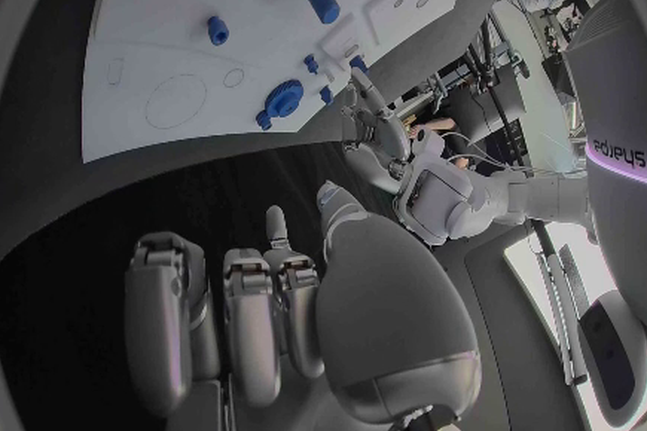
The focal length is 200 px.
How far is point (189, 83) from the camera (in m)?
0.14
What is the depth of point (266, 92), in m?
0.23
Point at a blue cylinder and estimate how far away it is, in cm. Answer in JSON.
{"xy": [217, 33], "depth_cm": 9.1}
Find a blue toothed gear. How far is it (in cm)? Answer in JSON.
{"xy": [283, 100], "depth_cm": 25.3}
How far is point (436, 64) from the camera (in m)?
0.53
